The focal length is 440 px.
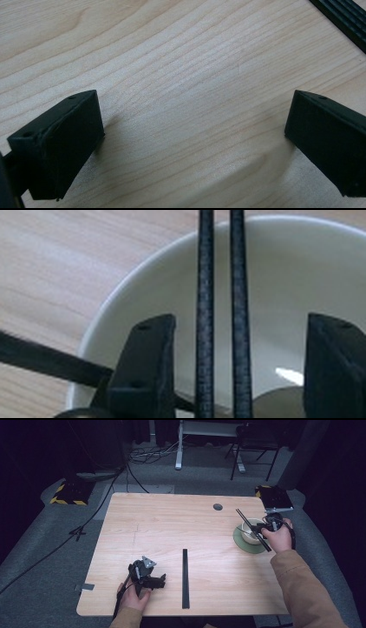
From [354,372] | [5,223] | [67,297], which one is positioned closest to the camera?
[354,372]

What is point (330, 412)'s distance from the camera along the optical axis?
0.09 m

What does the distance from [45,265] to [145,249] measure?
0.170 ft

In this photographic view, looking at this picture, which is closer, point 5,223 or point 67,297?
point 67,297

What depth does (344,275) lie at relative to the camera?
0.15 metres

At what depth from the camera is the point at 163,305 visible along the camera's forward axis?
147 millimetres

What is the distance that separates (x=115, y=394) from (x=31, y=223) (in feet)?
0.63

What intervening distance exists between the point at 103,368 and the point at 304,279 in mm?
77

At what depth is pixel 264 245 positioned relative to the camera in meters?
0.15

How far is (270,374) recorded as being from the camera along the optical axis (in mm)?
172

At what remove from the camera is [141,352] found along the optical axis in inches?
3.31

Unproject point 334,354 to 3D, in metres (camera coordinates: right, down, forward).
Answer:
(0.030, 0.008, 0.084)

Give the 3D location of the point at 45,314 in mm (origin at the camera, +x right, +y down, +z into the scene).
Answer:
(-67, 1, 214)

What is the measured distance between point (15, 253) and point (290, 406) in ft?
0.53

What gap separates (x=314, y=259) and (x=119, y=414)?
0.10 m

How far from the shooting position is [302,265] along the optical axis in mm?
150

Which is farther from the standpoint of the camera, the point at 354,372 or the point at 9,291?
the point at 9,291

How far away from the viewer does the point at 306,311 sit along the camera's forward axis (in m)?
0.16

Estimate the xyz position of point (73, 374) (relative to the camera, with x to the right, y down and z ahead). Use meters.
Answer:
(-0.030, 0.017, 0.121)

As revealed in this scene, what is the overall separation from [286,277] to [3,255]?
15.3 cm

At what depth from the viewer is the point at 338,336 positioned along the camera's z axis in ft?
0.29

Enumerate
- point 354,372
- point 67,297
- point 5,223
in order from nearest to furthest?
point 354,372
point 67,297
point 5,223
